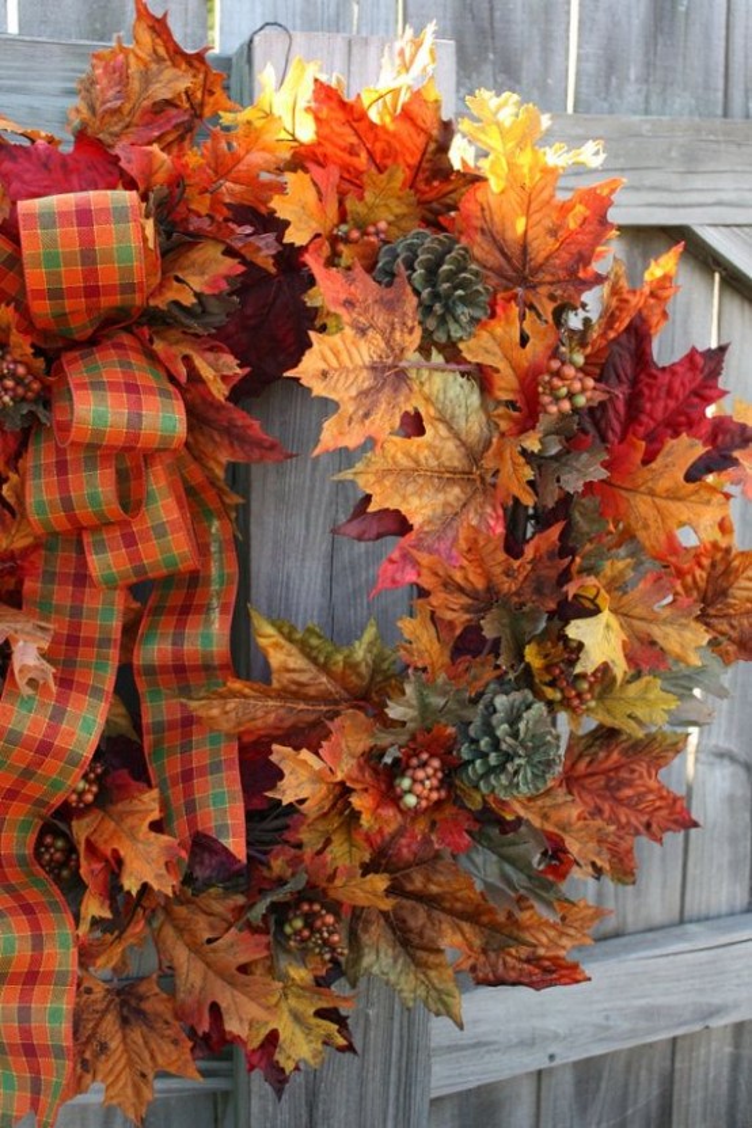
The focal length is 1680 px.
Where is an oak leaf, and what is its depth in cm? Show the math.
Pixel: (299, 682)
Endpoints: (196, 711), (391, 654)
Span in pixels = sqrt((391 - 196)^2 + (711 - 654)^2) = 203 px
Actual span ≈ 11.8 cm
Distance = focal length * actual span / span in pixels = 1680 * 11.8 / 203 = 97.7 cm
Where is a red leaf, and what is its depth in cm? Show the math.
Pixel: (656, 392)
Endpoints: (592, 410), (717, 382)
Span in pixels = sqrt((717 - 592)^2 + (410 - 382)^2) = 128 px
Actual span ≈ 7.2 cm
Distance = focal length * actual span / span in pixels = 1680 * 7.2 / 128 = 94.5 cm
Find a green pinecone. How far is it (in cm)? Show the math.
Pixel: (439, 283)
Endpoints: (399, 239), (475, 325)
Span in pixels = sqrt((475 - 399)^2 + (325 - 239)^2) = 115 px
Actual span ≈ 6.4 cm
Distance = focal length * actual span / span in pixels = 1680 * 6.4 / 115 = 93.5 cm
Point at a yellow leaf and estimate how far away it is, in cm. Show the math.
Pixel: (633, 706)
Endpoints: (588, 710), (678, 702)
Span in pixels = sqrt((678 - 588)^2 + (710 - 702)^2) = 90 px
Actual span ≈ 5.2 cm
Distance = focal length * actual span / span in pixels = 1680 * 5.2 / 90 = 97.1 cm
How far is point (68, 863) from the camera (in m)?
0.98
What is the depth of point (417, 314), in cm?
93.8
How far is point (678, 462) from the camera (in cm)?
93.0
